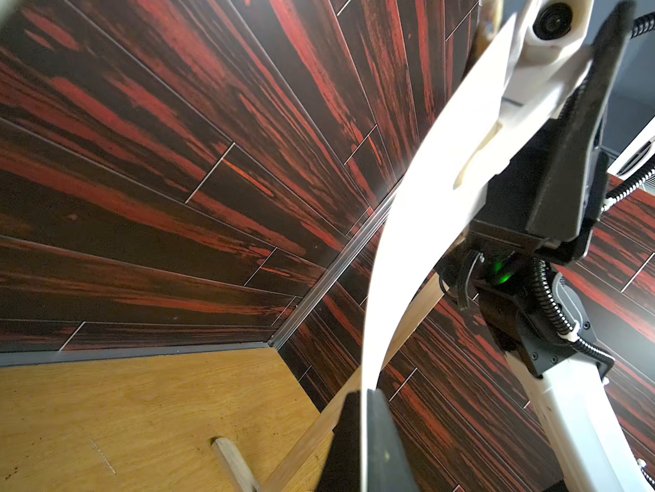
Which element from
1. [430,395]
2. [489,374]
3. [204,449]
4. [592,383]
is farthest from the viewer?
[430,395]

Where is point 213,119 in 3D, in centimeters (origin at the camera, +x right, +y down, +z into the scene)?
(-14.3, -15.1, 37.5)

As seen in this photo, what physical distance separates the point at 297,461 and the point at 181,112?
1.528 ft

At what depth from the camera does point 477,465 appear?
1.927 ft

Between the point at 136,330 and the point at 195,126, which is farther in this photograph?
the point at 136,330

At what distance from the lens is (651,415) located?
0.476 m

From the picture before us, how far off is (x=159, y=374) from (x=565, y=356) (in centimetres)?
58.6

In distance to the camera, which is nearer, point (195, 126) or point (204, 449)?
point (195, 126)

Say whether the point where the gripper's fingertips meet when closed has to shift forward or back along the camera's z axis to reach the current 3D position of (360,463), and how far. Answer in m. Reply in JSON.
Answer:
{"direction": "back", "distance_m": 0.031}

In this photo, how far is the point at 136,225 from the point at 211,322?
0.300 metres

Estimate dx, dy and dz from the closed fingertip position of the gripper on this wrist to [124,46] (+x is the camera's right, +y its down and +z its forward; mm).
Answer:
(-200, -227, 193)

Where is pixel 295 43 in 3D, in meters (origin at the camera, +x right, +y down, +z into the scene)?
(-0.040, -0.251, 0.376)

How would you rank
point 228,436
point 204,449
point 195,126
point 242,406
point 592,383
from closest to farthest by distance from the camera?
point 592,383
point 195,126
point 204,449
point 228,436
point 242,406

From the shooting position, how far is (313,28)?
1.238 ft

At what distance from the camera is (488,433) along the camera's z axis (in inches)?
23.29

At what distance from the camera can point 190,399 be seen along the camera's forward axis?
508 millimetres

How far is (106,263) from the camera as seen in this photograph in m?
0.411

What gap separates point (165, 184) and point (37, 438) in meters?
0.300

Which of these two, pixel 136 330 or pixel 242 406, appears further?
pixel 242 406

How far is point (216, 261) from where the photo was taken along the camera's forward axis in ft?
1.755

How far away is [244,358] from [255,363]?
0.032 m

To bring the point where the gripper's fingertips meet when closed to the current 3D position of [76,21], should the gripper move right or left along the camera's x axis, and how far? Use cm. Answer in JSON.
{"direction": "left", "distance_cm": 22.0}

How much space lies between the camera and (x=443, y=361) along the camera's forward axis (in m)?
0.665

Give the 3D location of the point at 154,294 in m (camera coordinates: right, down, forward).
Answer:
(-0.284, 0.076, 0.494)

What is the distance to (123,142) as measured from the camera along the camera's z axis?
1.095ft

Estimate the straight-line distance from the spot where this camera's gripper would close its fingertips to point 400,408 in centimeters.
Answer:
70.3

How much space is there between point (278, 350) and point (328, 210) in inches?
18.28
